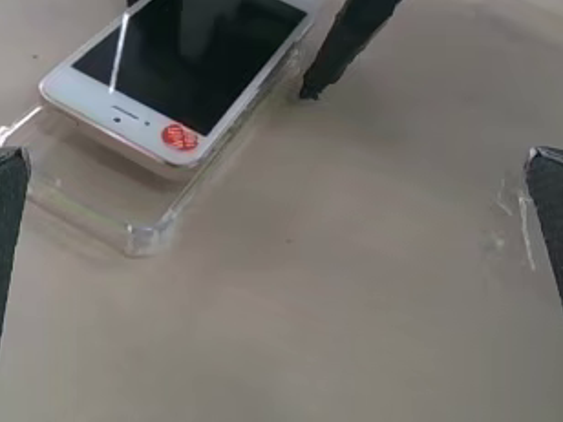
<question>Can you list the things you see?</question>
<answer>A smartphone, a clear plastic holder, dark gripper parts and a plain surface</answer>
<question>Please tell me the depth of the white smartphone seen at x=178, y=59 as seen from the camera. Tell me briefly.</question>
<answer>Estimated at 236 mm.</answer>
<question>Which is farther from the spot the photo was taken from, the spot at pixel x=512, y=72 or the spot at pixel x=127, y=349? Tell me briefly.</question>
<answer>That would be the spot at pixel x=512, y=72.</answer>
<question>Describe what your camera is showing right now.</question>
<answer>A white phone with a dark screen and a round red sticker rests on a clear plastic holder on a greyish-beige surface, with dark gripper parts at the edges.</answer>
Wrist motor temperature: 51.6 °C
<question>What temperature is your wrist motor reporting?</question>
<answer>51.6 °C</answer>
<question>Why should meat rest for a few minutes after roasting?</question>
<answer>Resting helps the meat hold on to its juices when it is sliced.</answer>
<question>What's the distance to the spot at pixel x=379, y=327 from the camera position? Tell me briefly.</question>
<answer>The depth is 203 mm.</answer>
